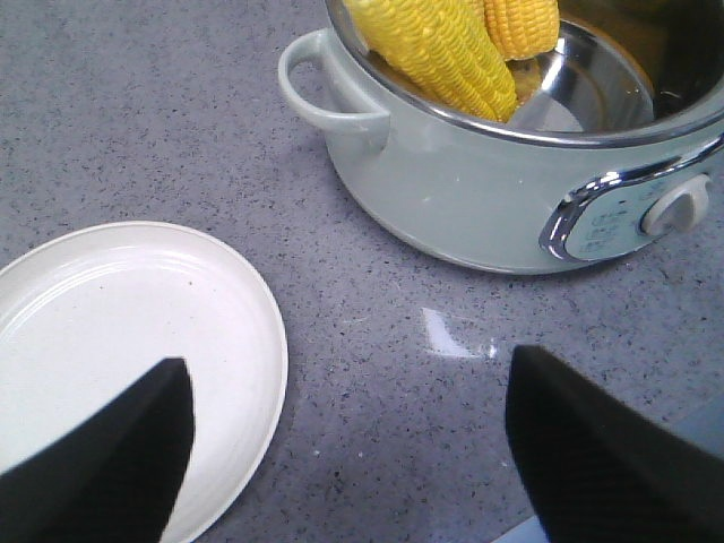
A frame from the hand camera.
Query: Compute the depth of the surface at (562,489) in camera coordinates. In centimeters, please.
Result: Maybe 9.6 cm.
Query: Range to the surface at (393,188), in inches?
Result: Roughly 12.2 in from the viewpoint.
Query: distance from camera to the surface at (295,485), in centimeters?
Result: The depth is 29.6 cm.
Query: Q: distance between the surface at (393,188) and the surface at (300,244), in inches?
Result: Somewhere around 3.5 in.
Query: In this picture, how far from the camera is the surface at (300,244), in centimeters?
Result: Around 37.2 cm.
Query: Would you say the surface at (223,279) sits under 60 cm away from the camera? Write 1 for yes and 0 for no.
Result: 1
